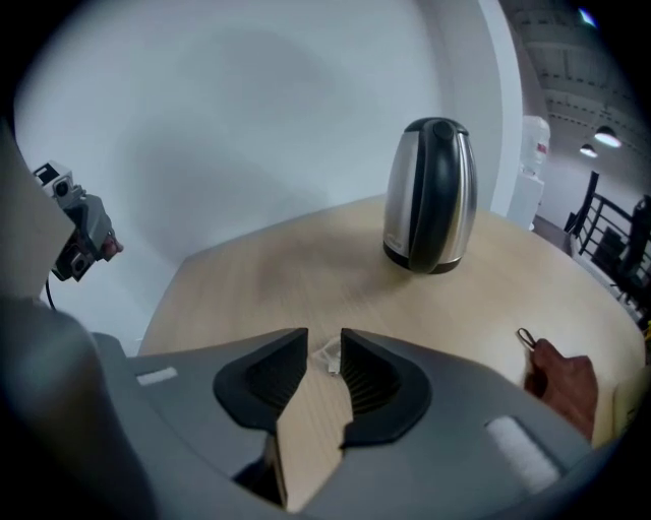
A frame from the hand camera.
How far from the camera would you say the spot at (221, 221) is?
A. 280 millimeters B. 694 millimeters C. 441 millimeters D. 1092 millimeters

C.

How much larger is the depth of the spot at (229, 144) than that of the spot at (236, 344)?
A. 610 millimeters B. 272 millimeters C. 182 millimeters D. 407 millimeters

B.

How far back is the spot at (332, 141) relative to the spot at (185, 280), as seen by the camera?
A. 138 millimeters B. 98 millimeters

B.

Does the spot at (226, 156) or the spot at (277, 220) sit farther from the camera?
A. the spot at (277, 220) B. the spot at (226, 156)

A.

